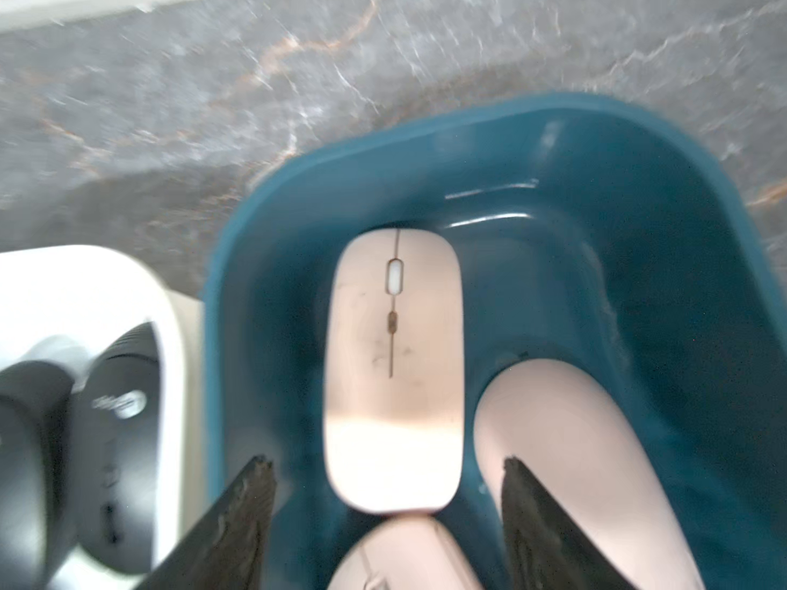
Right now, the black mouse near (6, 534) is eighteen centimetres from the gripper tips.
